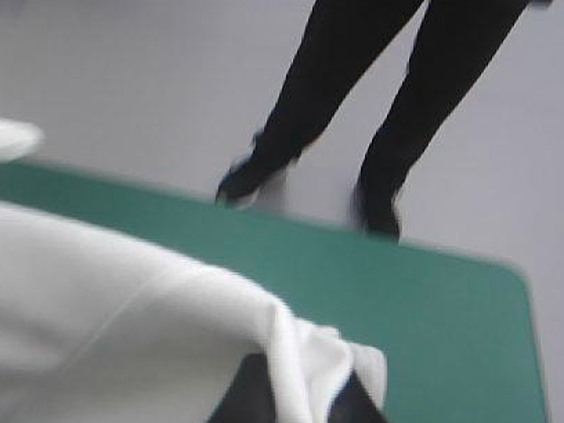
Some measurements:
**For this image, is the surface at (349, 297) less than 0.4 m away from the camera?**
No.

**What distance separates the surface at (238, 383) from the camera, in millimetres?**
Approximately 104 mm.

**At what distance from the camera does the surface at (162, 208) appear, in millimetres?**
Approximately 808 mm.

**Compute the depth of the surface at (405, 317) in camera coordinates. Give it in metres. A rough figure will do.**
Approximately 0.76 m.

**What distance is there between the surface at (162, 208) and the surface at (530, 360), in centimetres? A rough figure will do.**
Approximately 45 cm.

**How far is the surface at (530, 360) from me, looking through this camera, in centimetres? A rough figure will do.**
Approximately 75 cm.

